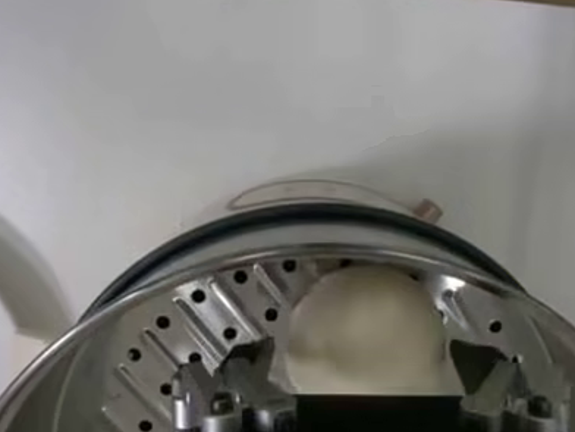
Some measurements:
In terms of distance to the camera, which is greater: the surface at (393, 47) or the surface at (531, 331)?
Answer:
The surface at (393, 47)
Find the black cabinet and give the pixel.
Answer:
I can't see the black cabinet here.
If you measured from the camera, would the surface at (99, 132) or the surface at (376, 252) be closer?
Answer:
The surface at (376, 252)
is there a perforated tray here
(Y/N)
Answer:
Y
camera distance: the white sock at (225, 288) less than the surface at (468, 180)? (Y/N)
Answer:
I don't see a white sock.
